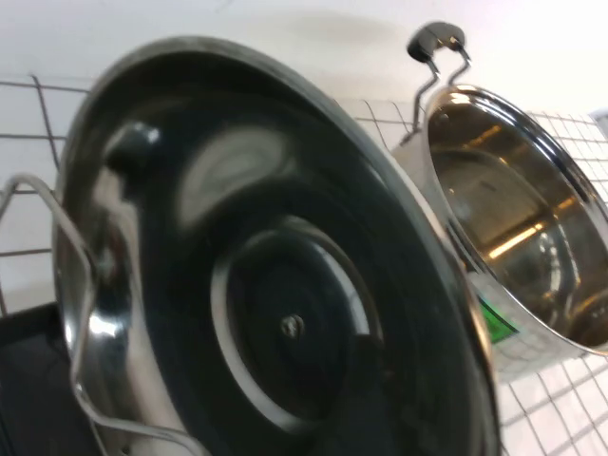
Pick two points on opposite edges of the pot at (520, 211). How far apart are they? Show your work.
Physical size: about 24.5 cm
Edge pixels: (425, 27), (582, 354)
Apparent size = sqrt((582 - 425)^2 + (354 - 27)^2) = 363 px
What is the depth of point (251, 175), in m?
0.21
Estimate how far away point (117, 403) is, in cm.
25.5
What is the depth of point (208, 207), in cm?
23.1
